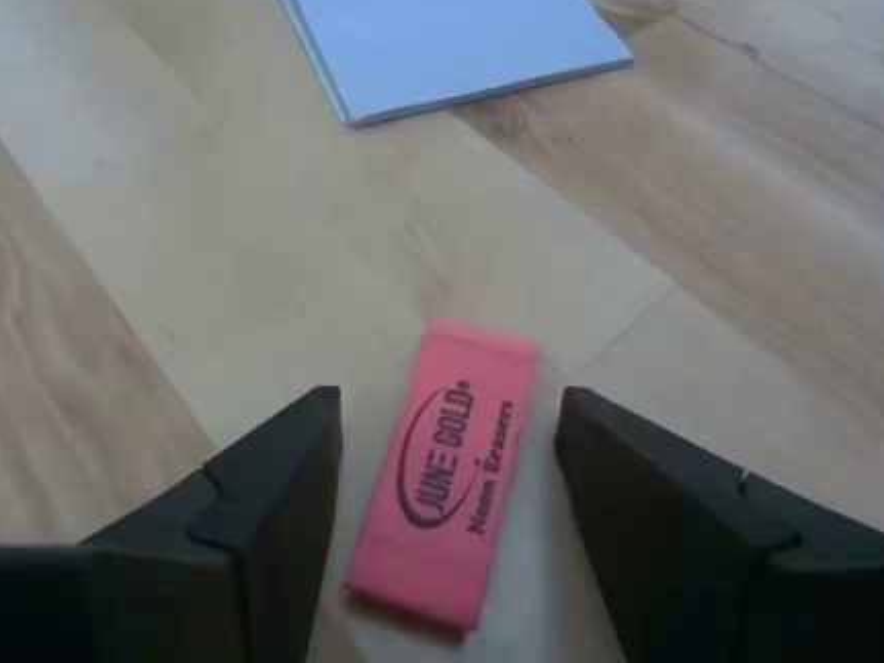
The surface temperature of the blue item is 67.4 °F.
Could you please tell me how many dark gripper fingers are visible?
Two
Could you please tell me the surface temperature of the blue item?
67.4 °F
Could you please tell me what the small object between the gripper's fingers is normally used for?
Rubbing out pencil marks
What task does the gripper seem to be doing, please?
Picking up or placing an eraser
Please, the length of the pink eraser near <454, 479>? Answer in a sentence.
The longest side of the pink eraser near <454, 479> is approximately 4.4 cm.
